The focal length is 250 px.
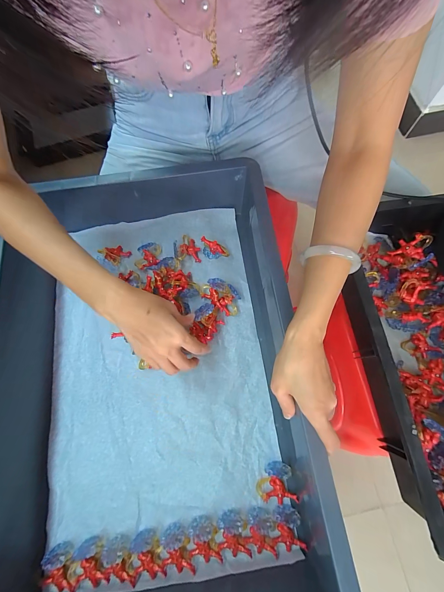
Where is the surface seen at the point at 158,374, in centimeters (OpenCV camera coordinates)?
(-10.5, 13.1, 42.2)

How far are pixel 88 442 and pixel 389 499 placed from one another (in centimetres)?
87.9

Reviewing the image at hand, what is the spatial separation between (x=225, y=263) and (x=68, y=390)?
34.8 cm

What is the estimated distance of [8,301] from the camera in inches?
14.57

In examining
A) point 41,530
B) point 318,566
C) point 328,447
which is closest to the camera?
point 328,447

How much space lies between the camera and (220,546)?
13.85 inches

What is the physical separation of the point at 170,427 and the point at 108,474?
0.11m

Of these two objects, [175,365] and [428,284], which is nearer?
[175,365]

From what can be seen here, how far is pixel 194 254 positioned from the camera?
0.48 meters

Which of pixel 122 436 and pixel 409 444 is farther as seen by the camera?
pixel 122 436

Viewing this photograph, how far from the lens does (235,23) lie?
0.690 ft

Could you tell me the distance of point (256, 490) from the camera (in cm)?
37.1

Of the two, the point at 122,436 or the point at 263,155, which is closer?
the point at 122,436

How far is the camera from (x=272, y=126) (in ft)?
1.41

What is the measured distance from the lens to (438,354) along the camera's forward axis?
39.5cm

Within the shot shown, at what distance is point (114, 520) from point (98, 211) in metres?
0.51

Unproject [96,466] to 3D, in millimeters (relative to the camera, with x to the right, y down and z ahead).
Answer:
(-191, 260, 387)

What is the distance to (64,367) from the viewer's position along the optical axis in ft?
1.42

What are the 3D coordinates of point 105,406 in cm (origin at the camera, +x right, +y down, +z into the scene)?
(-18.9, 17.9, 41.0)

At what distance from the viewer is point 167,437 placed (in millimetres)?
394

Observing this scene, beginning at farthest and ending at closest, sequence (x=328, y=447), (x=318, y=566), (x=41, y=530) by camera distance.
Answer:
(x=41, y=530), (x=318, y=566), (x=328, y=447)

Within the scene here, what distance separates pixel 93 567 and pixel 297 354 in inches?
15.85

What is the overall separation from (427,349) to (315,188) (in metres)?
0.33
